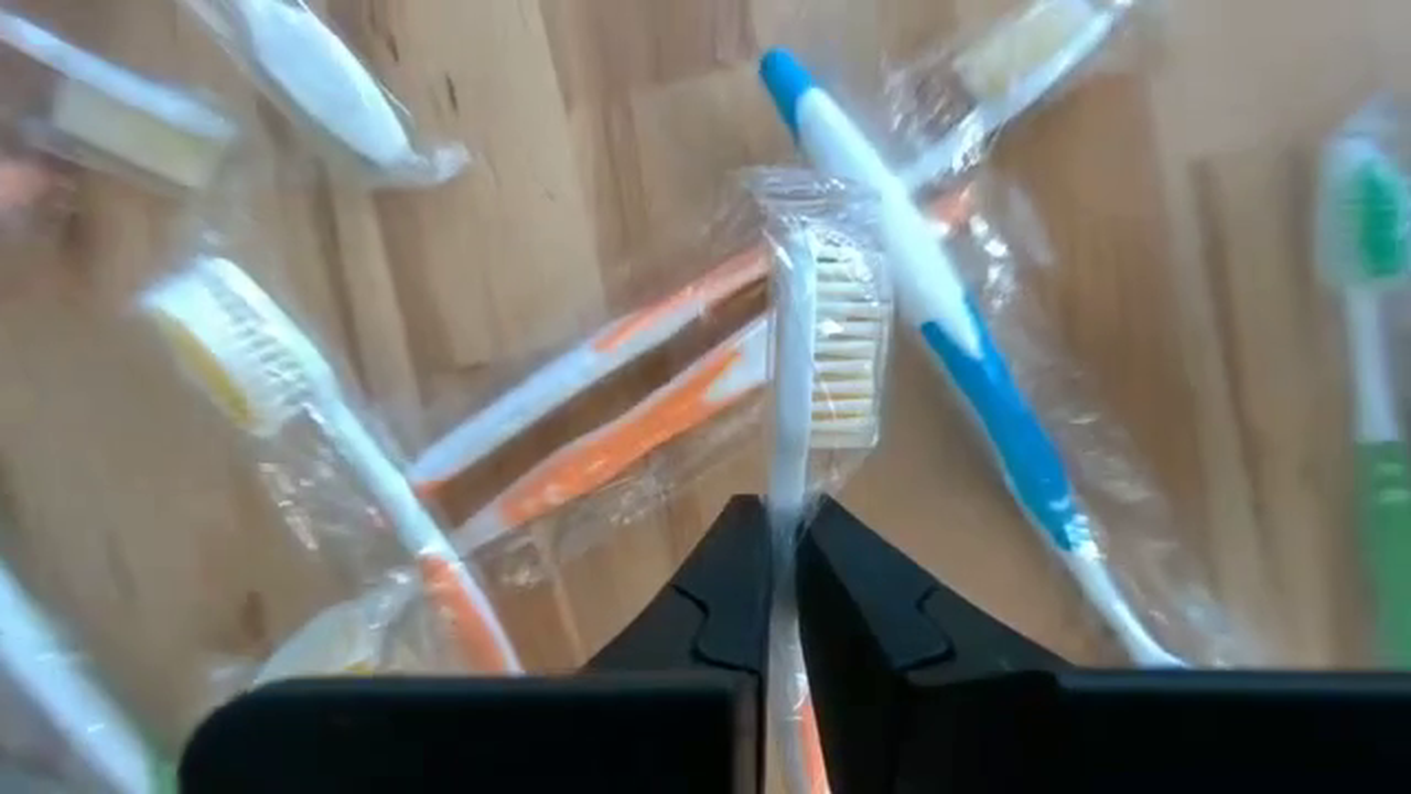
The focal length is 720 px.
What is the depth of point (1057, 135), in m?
0.155
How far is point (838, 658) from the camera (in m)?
0.074
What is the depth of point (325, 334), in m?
0.150
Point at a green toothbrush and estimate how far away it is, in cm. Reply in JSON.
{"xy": [1363, 217], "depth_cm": 14.8}
